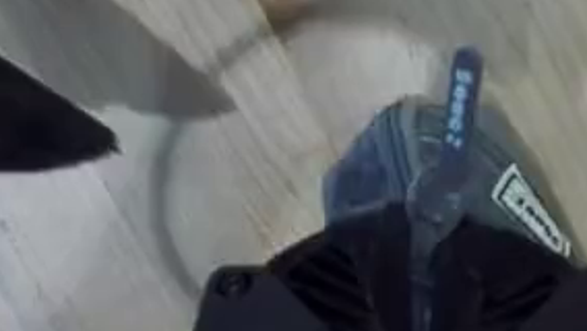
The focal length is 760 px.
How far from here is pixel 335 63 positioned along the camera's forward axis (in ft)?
0.97

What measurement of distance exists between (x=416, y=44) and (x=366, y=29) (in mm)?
20

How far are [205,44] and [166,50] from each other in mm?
16

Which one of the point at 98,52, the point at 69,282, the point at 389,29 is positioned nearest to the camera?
the point at 389,29

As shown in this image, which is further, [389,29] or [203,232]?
[203,232]

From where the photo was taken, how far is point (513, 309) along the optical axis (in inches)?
5.32

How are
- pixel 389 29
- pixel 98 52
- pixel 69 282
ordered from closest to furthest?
pixel 389 29, pixel 98 52, pixel 69 282

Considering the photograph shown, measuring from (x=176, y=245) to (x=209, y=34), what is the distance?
8.8 centimetres

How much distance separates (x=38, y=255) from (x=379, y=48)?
0.17 metres

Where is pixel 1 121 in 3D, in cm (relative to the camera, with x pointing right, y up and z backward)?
(-7.1, 1.1, -20.0)

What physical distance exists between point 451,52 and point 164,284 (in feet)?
0.50

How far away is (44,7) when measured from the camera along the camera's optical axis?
31.3cm

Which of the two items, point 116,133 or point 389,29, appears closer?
point 389,29

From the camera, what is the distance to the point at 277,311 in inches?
5.51

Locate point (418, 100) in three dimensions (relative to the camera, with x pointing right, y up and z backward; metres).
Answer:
(0.049, 0.026, -0.293)

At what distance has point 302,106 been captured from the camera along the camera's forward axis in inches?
11.93

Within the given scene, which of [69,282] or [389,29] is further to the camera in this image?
[69,282]

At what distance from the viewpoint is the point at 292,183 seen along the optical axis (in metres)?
0.31

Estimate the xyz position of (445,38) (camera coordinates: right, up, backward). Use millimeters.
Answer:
(59, 49, -288)

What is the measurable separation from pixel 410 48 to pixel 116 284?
15.7 cm

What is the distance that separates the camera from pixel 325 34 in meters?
0.30

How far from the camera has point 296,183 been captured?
31.0 cm

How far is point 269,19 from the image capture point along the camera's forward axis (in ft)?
0.98
